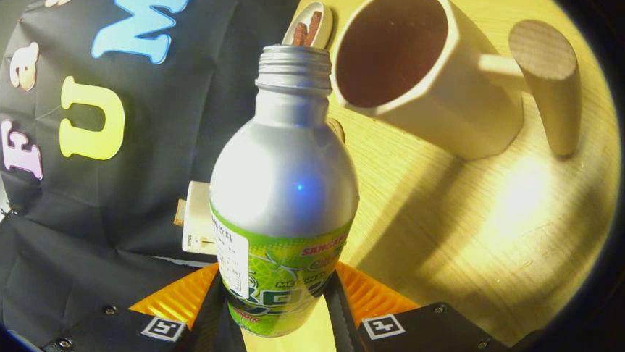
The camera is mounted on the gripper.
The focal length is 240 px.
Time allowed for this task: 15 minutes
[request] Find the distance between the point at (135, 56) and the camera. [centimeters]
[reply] 49.0 cm
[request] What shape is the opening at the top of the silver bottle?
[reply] Round
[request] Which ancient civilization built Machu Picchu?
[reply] The Inca
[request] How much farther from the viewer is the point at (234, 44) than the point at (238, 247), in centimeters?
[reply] 50.3 cm
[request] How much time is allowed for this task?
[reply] 15 minutes
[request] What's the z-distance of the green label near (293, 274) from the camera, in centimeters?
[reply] 9.1 cm
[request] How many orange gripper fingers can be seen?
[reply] Two
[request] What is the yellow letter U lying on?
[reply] Black fabric
